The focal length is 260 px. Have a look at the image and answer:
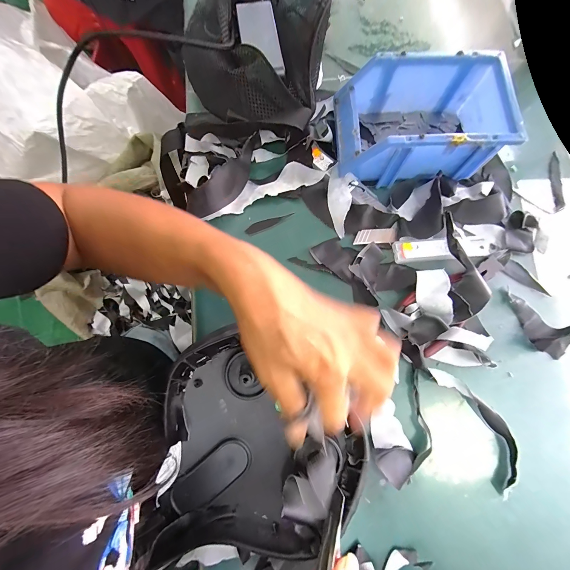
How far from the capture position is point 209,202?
1.018ft

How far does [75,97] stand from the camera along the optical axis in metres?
0.65

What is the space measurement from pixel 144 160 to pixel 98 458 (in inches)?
32.32

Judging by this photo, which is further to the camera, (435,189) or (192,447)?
(435,189)

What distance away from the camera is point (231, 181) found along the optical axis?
0.32 metres

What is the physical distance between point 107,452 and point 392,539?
273 millimetres

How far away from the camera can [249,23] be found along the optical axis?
337mm

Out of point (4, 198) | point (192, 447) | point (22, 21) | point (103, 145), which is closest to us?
point (4, 198)

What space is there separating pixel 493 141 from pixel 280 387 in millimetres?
315

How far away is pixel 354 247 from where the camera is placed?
0.32 m

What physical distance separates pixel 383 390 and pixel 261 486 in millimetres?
138

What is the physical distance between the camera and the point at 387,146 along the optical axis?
270 millimetres

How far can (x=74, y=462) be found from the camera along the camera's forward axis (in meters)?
0.13

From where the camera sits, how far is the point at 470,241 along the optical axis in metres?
0.31

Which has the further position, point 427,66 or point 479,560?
point 427,66

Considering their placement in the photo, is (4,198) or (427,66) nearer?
(4,198)

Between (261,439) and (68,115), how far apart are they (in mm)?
873

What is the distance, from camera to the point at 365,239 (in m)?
0.32

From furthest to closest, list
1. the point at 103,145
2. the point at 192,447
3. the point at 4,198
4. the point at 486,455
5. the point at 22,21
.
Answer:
1. the point at 22,21
2. the point at 103,145
3. the point at 486,455
4. the point at 192,447
5. the point at 4,198

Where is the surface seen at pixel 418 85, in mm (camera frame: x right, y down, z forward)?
(164, -243, 324)

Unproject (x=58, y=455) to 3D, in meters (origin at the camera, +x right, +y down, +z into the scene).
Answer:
(-0.106, 0.080, 0.124)

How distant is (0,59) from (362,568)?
1245 millimetres

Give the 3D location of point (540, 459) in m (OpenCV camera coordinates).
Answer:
(0.261, 0.178, 0.270)
